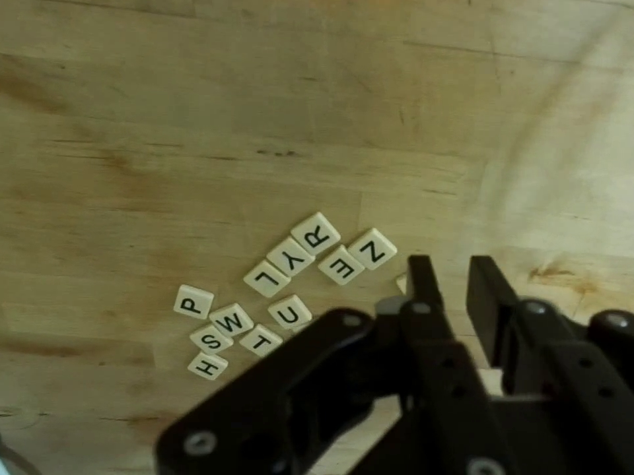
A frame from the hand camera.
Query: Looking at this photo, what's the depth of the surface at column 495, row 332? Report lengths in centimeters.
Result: ~13.7 centimeters.
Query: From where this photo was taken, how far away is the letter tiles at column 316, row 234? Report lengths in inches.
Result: ~9.6 inches.
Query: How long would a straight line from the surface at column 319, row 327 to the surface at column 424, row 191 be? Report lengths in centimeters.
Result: ~13.2 centimeters.
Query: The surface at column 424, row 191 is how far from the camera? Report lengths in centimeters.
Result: ~23.1 centimeters.
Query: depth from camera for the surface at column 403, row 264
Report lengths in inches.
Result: ~10.1 inches.
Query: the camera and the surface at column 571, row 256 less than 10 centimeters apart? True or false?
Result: False.
